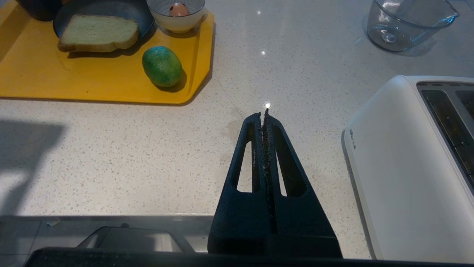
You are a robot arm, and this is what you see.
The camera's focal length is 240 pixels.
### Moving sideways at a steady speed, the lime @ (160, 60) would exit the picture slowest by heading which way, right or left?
Right

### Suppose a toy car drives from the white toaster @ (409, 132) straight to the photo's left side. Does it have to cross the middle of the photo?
Yes

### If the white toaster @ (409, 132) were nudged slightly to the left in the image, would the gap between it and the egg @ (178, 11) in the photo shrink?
Yes

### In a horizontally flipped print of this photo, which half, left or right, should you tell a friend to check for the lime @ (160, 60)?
Right

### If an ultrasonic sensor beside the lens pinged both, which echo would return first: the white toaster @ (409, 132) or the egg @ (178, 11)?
The white toaster

